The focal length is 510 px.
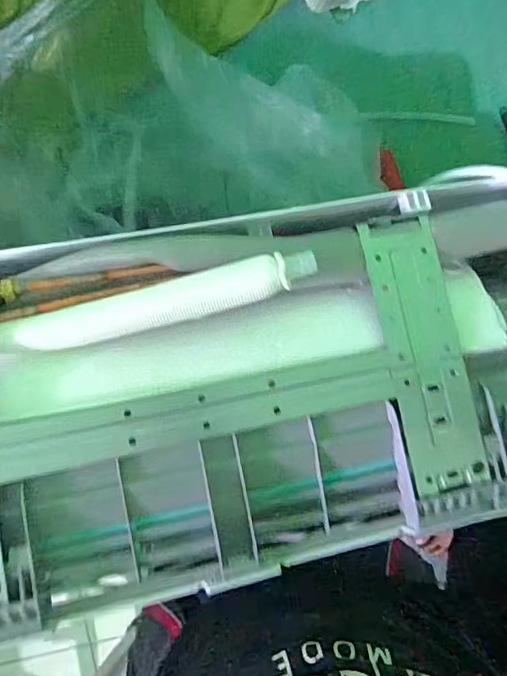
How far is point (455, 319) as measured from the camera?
420 millimetres

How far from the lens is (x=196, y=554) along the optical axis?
38.4cm

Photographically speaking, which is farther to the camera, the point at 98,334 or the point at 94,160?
the point at 94,160

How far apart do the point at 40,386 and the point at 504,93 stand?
757 mm

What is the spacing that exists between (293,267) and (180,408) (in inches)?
5.16

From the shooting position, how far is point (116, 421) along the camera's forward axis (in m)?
0.37

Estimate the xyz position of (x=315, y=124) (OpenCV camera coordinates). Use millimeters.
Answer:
(70, -244, 574)

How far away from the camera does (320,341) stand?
40.6 centimetres

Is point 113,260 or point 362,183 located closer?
point 113,260

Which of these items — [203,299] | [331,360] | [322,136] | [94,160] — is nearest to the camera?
[203,299]

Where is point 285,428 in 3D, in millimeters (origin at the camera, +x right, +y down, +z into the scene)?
(25, 73, 420)

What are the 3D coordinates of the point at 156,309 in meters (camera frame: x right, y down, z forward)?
(-0.070, -0.020, 0.366)

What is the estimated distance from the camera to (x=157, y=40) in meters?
0.65

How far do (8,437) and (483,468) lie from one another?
0.36 metres

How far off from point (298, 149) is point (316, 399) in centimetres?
34.1

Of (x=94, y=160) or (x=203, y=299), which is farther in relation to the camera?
(x=94, y=160)

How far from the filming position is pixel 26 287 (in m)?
0.37

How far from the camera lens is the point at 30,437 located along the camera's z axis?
0.36m

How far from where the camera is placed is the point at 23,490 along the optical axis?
35.6 centimetres

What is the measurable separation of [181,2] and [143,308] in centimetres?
58.3

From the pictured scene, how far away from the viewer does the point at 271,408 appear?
15.20 inches

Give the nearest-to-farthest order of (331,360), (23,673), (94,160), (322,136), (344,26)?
(331,360), (322,136), (94,160), (344,26), (23,673)
